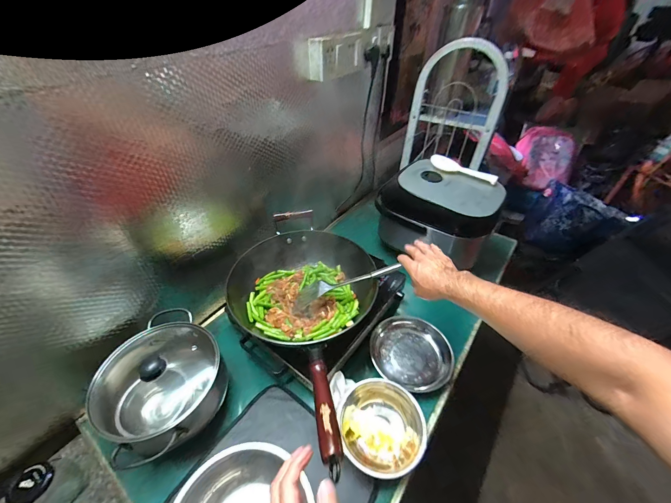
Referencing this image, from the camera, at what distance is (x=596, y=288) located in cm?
148.6

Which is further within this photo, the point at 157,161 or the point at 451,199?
the point at 451,199

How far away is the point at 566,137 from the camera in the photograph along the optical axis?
2.03 meters

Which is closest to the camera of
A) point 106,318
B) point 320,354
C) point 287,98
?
point 320,354

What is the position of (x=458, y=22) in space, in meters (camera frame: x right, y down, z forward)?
(0.410, -0.764, 0.971)

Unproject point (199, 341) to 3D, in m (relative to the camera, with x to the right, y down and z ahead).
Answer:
(-0.301, 0.200, 0.646)

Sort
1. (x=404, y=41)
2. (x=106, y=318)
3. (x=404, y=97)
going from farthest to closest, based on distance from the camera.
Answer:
(x=404, y=97) → (x=404, y=41) → (x=106, y=318)

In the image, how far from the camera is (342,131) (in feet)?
3.28

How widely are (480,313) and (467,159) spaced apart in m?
0.92

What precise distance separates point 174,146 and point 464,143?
3.302 ft

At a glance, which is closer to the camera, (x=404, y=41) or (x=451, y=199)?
(x=451, y=199)

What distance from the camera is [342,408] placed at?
0.56m

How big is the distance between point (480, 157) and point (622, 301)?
104.3 cm

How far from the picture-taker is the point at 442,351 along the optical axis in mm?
701

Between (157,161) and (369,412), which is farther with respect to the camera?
(369,412)

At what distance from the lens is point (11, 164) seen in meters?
0.38

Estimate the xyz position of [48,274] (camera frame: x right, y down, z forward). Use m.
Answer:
(-0.463, 0.038, 0.468)

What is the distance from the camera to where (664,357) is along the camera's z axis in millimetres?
261

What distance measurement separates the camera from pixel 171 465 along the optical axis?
1.875 feet

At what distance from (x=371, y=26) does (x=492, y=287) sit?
828 mm

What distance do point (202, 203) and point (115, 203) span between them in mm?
166

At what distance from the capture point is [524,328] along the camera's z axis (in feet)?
1.18

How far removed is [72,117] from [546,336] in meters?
0.68
